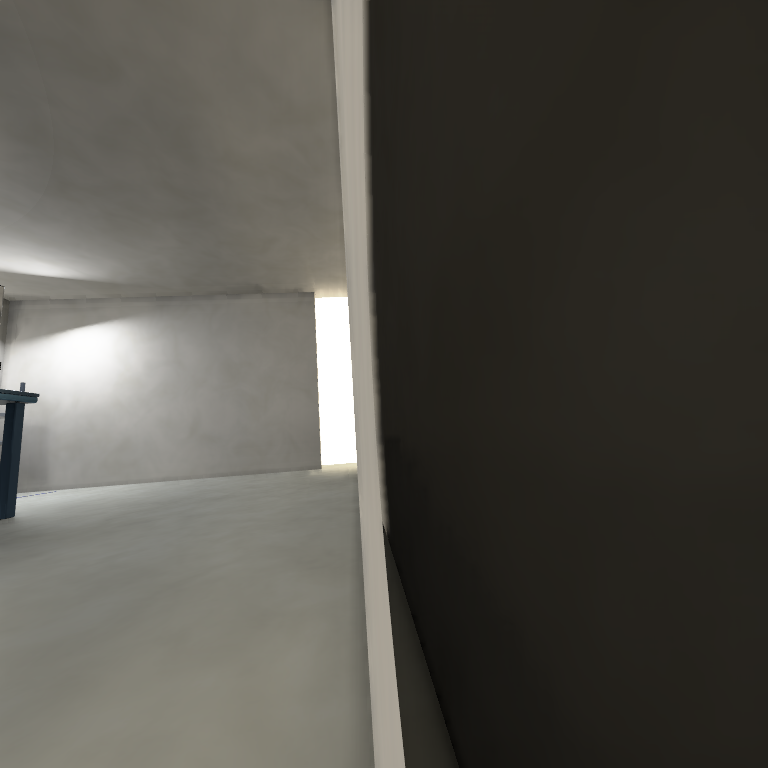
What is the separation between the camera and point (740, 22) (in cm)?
8.2

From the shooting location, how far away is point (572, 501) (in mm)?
157

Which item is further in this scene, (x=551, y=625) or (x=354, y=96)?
(x=551, y=625)

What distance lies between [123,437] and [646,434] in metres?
5.09

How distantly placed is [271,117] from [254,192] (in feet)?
2.28

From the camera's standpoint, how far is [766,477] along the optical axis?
0.08m

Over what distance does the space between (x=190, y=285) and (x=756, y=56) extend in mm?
4806

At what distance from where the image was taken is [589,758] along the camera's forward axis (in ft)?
0.51

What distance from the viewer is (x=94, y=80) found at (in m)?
1.74

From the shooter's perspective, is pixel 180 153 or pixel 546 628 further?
pixel 180 153

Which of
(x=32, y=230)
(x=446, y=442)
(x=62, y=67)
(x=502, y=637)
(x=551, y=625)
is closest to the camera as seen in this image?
(x=551, y=625)

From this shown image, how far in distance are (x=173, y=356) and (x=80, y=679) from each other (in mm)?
4262

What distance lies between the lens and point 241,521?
1.69m

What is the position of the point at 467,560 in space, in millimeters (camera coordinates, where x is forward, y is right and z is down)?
(318, 81, 171)

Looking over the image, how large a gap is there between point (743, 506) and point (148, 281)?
491.4 cm

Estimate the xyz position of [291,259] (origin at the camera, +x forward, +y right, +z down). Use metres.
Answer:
(3.615, -1.019, -1.371)

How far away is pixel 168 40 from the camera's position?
159.3cm

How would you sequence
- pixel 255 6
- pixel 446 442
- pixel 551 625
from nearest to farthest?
pixel 551 625, pixel 446 442, pixel 255 6

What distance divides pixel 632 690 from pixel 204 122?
2818 millimetres

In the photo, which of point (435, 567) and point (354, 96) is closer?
point (354, 96)

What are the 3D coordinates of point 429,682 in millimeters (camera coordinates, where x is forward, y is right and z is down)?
(526, 73, 478)

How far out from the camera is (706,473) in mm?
96

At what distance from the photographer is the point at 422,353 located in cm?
46.6
